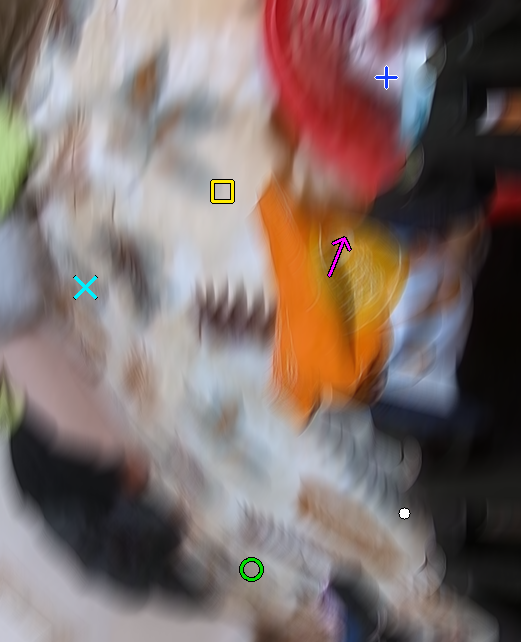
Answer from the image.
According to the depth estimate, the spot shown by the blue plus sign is 21 centimetres from the camera.
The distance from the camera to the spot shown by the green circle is 62 centimetres.
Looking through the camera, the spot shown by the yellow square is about 27 centimetres away.
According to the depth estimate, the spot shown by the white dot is 29 centimetres from the camera.
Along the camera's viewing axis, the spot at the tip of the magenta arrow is 9 centimetres out.
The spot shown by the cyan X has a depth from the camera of 53 centimetres.
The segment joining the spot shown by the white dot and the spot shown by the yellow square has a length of 33 centimetres.
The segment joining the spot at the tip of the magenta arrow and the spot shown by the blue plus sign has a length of 21 centimetres.
